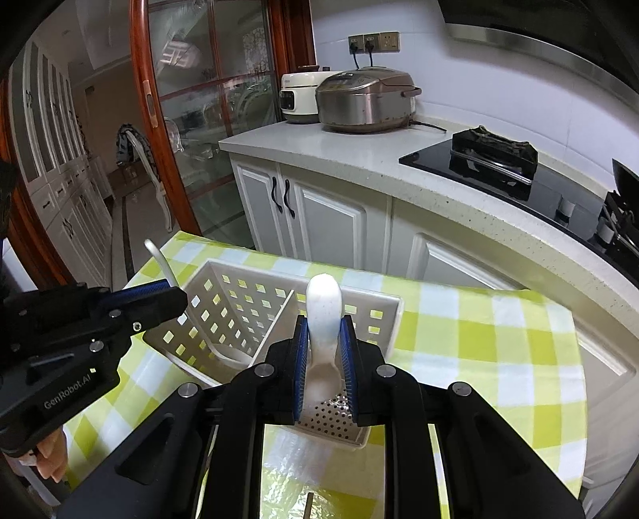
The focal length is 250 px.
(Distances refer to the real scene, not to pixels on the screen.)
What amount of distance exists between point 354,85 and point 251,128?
2.448 ft

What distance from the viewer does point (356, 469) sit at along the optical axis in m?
0.170

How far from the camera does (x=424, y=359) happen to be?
0.250m

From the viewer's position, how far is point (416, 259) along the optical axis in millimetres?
494

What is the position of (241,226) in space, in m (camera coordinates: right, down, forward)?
(-0.462, -0.216, 1.357)

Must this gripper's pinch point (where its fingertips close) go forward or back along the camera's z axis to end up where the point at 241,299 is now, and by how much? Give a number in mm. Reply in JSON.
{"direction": "forward", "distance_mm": 65}

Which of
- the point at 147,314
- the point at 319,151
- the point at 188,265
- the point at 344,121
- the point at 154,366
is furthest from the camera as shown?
the point at 344,121

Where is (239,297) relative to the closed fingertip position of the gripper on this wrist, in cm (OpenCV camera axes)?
(-6.9, -0.9, 6.4)

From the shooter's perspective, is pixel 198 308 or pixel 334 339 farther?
pixel 198 308

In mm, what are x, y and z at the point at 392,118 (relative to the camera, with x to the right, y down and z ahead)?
(219, -447, 643)

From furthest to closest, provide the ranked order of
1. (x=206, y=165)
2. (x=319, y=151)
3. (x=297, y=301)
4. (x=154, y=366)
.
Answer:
1. (x=206, y=165)
2. (x=319, y=151)
3. (x=154, y=366)
4. (x=297, y=301)

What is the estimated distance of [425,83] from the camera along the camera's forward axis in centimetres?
69.2

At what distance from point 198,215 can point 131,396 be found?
3.423 feet

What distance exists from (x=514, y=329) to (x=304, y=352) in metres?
0.319

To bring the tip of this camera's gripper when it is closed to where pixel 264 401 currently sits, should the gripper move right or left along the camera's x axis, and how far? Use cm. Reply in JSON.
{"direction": "left", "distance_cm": 1.9}

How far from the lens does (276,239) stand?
3.201 feet

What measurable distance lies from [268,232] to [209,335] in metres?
0.863

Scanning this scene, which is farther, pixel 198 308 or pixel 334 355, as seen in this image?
pixel 198 308

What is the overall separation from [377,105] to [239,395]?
0.750 m

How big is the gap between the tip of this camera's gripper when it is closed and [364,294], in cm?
3.4

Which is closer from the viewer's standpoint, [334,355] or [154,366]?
[334,355]

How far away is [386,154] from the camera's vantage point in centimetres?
49.3

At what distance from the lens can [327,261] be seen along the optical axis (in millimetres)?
780

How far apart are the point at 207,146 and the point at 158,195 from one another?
1.207 m

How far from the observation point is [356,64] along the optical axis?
2.715 feet

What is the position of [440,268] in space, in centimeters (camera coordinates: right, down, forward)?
(23.7, 0.9, 45.2)

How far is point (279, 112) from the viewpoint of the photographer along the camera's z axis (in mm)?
1142
